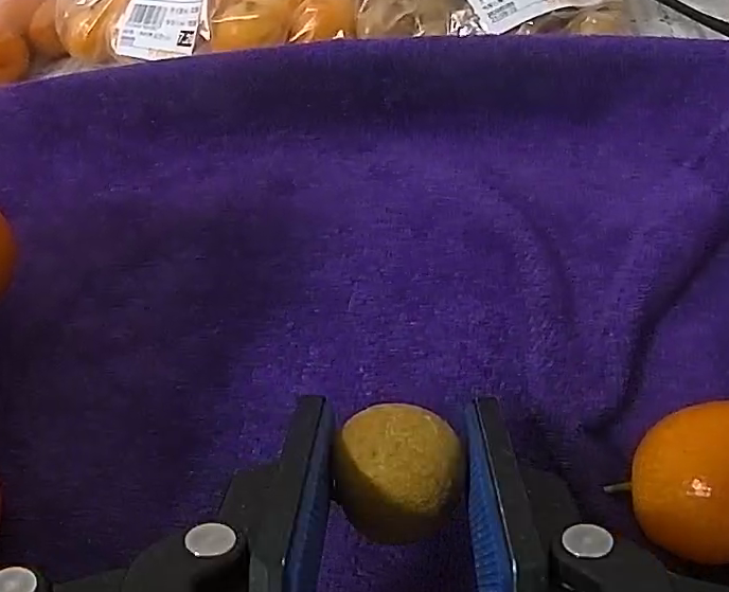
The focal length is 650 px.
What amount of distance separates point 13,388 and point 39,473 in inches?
1.28

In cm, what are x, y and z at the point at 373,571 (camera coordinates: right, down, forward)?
(0.1, 5.6, 12.5)

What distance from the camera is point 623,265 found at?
0.502 feet

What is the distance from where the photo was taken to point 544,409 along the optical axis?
137mm

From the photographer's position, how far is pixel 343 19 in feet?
0.82

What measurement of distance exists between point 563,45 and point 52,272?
17.9 centimetres

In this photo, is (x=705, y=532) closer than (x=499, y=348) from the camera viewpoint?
Yes

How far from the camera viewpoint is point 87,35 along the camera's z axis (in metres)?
0.30

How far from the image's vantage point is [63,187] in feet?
0.74

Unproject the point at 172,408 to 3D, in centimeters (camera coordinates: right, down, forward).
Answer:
(-4.9, 2.9, 16.0)

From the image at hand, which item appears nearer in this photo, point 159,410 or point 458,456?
point 458,456

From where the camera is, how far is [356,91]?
0.665 feet

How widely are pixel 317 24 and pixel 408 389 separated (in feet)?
0.55

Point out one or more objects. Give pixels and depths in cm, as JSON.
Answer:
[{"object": "small yellow-green citrus fruit", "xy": [397, 471], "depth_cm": 10.8}]

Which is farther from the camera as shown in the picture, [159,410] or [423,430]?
[159,410]

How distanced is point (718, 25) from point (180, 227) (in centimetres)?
19.7

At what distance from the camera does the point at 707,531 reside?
0.315 ft

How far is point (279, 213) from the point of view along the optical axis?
19.9 cm
